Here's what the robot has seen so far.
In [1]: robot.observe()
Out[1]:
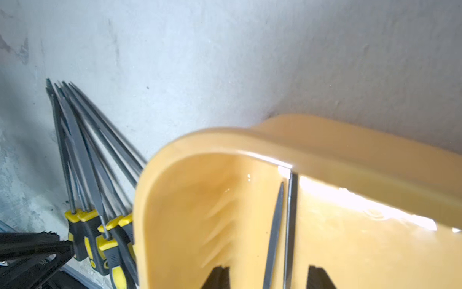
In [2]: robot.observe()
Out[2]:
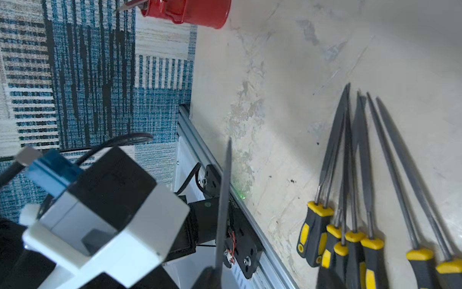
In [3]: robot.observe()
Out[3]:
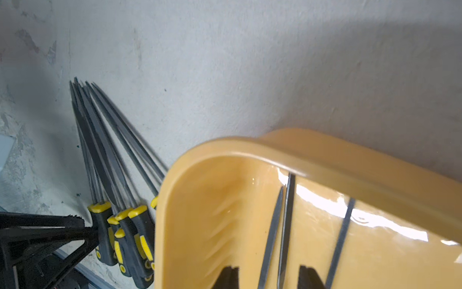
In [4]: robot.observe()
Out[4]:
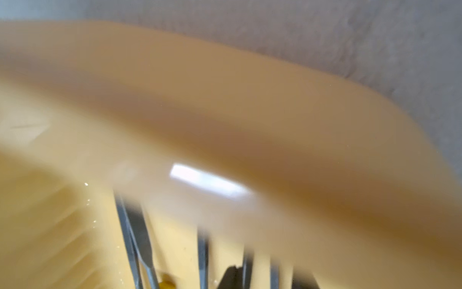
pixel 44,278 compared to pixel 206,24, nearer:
pixel 206,24
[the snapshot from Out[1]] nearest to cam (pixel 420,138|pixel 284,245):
pixel 420,138
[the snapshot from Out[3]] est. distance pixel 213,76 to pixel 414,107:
4.5 inches
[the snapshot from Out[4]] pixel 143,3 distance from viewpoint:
3.4 inches
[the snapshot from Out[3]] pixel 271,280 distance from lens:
7.0 inches
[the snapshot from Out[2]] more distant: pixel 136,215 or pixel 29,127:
pixel 29,127
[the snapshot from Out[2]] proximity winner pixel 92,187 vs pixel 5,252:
pixel 92,187
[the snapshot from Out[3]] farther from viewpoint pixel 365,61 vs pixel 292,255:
pixel 292,255
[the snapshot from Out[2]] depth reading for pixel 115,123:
25.1 inches
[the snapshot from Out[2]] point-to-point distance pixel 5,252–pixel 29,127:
19.8 inches
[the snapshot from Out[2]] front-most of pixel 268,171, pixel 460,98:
pixel 460,98
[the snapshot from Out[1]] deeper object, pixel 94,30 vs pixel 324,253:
pixel 94,30
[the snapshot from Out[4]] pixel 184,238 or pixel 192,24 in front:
pixel 192,24
